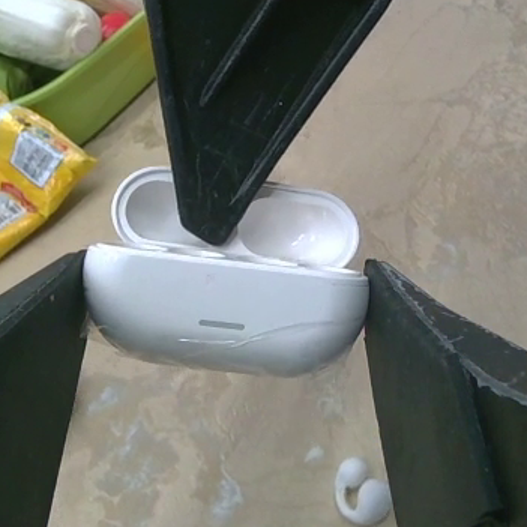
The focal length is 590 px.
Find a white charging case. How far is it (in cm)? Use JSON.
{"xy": [271, 302], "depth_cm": 12.7}
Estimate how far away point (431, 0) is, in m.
0.61
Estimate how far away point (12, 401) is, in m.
0.10
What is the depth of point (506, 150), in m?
0.40
